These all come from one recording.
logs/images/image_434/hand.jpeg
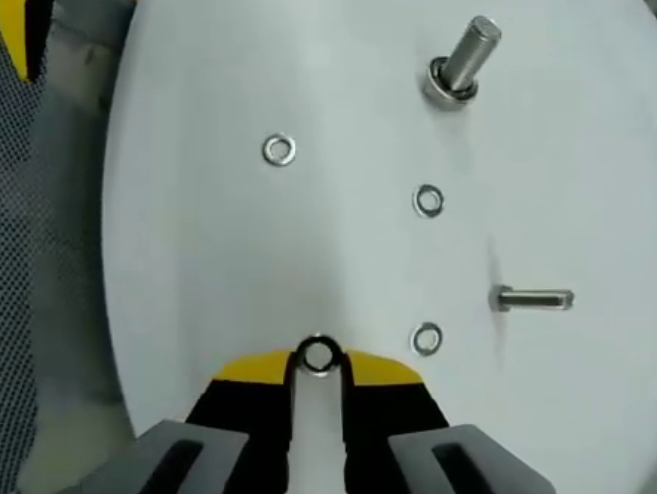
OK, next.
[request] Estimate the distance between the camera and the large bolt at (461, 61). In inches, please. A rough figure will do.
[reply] About 6 in
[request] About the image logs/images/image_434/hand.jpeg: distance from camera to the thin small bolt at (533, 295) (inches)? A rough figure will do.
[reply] About 5 in
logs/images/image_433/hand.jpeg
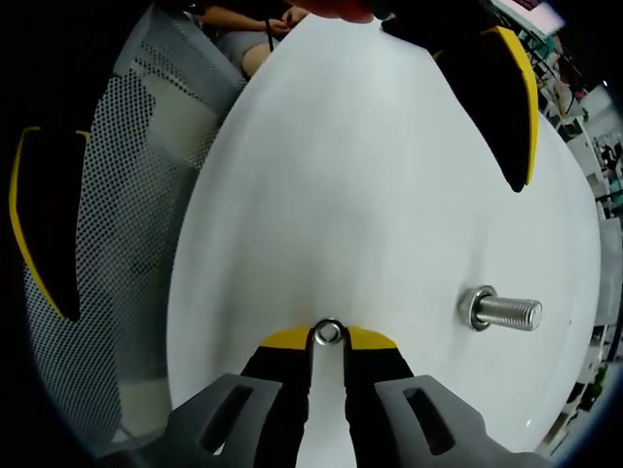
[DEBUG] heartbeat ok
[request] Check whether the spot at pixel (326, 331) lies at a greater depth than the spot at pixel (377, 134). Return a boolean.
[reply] False
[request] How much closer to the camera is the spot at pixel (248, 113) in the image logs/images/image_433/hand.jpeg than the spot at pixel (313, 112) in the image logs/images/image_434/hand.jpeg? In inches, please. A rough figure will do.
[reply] 1 in
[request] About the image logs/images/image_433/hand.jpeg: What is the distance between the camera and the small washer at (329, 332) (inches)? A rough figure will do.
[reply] About 5 in
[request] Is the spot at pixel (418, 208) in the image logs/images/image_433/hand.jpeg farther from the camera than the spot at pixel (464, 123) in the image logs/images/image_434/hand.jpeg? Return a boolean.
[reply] False
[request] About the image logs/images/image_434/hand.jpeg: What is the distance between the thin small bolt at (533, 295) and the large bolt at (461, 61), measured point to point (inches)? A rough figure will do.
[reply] About 5 in
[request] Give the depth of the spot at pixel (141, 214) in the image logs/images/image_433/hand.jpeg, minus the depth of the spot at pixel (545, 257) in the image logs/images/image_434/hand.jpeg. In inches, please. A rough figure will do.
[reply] -2 in
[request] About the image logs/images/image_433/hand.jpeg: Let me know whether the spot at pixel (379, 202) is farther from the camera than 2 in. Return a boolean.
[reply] True
